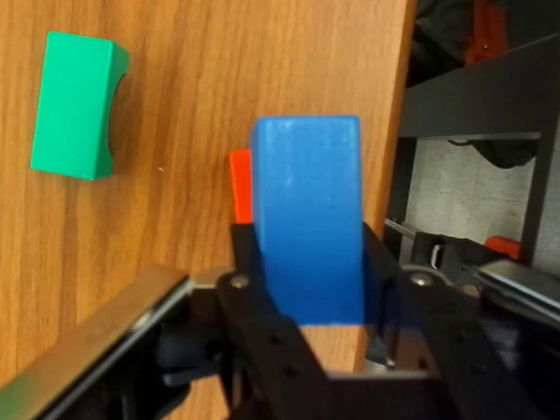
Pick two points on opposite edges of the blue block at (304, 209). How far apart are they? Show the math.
Actual size ≈ 6.2 cm
Endpoints: (303, 116), (307, 326)
Size in the image = sqrt((307 - 303)^2 + (326 - 116)^2) = 210 px
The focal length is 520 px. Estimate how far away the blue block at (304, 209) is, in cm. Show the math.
Distance from the camera = focal length * actual size / size in the image = 520 * 6.2 / 210 = 15.4 cm
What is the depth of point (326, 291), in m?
0.152
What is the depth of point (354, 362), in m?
0.253
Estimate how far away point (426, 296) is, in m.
0.115
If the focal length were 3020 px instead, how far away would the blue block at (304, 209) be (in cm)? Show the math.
Distance from the camera = focal length * actual size / size in the image = 3020 * 6.2 / 210 = 89.2 cm
